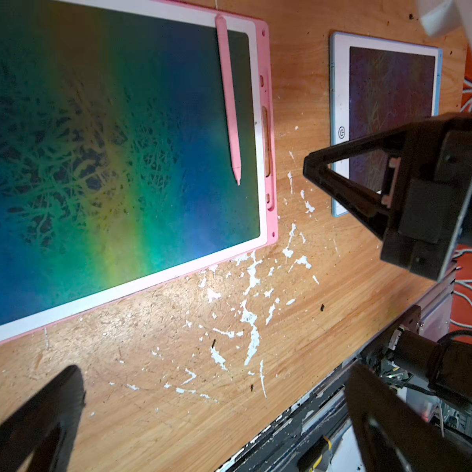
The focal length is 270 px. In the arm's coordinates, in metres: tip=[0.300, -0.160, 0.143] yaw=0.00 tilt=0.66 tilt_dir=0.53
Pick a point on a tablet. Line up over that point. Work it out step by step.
Tablet: pixel (34, 163)
Spot straight below the gripper: (122, 281)
Offset right in the picture: about -0.047 m
Offset up in the picture: about 0.077 m
Picture right, in the arm's axes = (cos(yaw), sin(yaw)) = (cos(0.00), sin(0.00)) = (1.000, 0.000)
Picture up, in the arm's axes = (-sin(yaw), cos(yaw)) = (0.000, 1.000)
Move = offset right * picture right + offset up * picture up = -0.047 * (1.000, 0.000) + 0.077 * (0.000, 1.000) = (-0.047, 0.077) m
Target = tip + move = (0.300, -0.160) + (-0.047, 0.077) = (0.253, -0.083) m
Length of the move = sqrt((-0.047)^2 + 0.077^2) = 0.090 m
Lined up to begin with (within 0.02 m)? 0.090 >= 0.02, so no
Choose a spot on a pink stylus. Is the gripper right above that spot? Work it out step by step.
Pink stylus: pixel (222, 35)
Spot straight below the gripper: (122, 281)
Offset right in the picture: about 0.086 m
Offset up in the picture: about 0.175 m
Picture right, in the arm's axes = (cos(yaw), sin(yaw)) = (cos(0.00), sin(0.00)) = (1.000, 0.000)
Picture up, in the arm's axes = (-sin(yaw), cos(yaw)) = (0.000, 1.000)
Move = offset right * picture right + offset up * picture up = 0.086 * (1.000, 0.000) + 0.175 * (0.000, 1.000) = (0.086, 0.175) m
Target = tip + move = (0.300, -0.160) + (0.086, 0.175) = (0.386, 0.015) m
Length of the move = sqrt(0.086^2 + 0.175^2) = 0.195 m
Lined up (within 0.02 m)? 0.195 >= 0.02, so no
